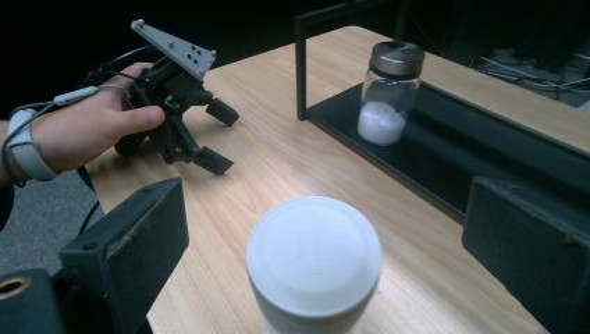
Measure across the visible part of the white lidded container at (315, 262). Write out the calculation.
Physical span ≈ 5.1 cm
Edges: (246, 265), (381, 265)
Span in the image = 381 - 246 = 135 px
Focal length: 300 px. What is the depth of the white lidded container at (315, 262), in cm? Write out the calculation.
Depth = focal length · physical span / span in the image = 300 · 5.1 / 135 = 11.3 cm
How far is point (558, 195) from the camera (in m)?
0.300
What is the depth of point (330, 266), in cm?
11.1
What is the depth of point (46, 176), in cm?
28.8
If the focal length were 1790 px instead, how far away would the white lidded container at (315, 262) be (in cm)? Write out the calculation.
Depth = focal length · physical span / span in the image = 1790 · 5.1 / 135 = 67.6 cm
